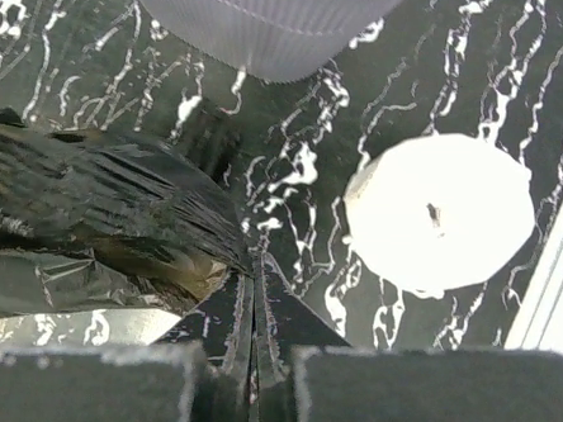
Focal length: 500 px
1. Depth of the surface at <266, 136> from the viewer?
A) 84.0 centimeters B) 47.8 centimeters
B
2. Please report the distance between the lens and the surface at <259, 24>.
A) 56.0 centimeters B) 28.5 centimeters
B
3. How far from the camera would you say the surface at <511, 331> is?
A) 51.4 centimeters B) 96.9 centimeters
A
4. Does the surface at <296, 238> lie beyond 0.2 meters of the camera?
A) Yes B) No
A
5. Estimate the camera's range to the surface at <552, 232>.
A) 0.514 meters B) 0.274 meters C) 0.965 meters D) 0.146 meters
A
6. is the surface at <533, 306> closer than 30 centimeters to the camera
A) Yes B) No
B
